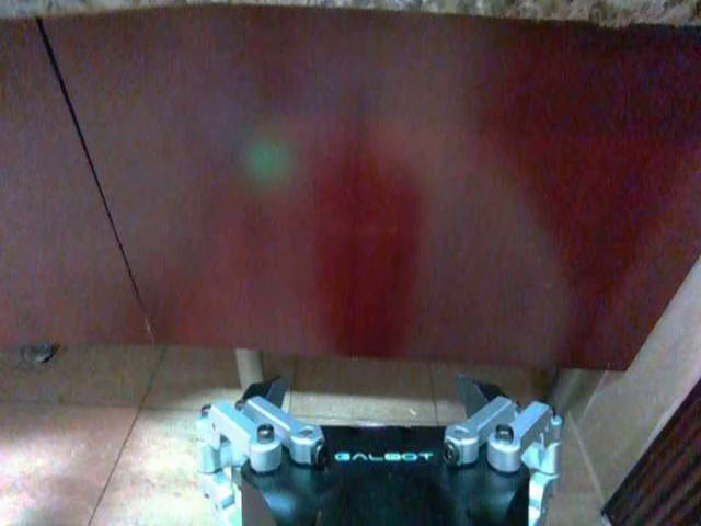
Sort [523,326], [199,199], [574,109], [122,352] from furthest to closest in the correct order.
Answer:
1. [122,352]
2. [523,326]
3. [199,199]
4. [574,109]

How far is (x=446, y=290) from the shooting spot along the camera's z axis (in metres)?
0.486

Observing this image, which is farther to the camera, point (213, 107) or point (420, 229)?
point (420, 229)

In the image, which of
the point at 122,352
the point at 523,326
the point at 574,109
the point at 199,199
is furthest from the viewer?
the point at 122,352

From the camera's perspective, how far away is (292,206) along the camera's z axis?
0.429m

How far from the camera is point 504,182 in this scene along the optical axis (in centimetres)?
40.5

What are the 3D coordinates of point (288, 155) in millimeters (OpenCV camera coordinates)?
(-71, -98, 398)

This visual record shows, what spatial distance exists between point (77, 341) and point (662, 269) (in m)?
0.845

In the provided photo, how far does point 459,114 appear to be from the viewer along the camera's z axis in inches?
14.57

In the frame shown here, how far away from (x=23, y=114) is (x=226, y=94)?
0.741ft

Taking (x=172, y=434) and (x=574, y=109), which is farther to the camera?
(x=172, y=434)

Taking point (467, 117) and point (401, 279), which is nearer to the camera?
point (467, 117)

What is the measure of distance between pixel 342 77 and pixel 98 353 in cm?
80.1

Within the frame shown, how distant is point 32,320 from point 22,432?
32.4cm

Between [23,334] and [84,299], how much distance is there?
136mm

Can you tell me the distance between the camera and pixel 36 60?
35.8cm

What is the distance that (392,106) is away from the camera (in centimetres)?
36.9

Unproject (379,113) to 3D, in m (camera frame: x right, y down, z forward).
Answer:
(0.028, -0.124, 0.372)

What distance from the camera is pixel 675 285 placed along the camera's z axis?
18.52 inches

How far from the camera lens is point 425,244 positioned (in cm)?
45.1

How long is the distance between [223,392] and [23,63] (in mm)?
540

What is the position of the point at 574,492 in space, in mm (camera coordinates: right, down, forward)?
(403, 300, 641)

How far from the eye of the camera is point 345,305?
50.3 centimetres
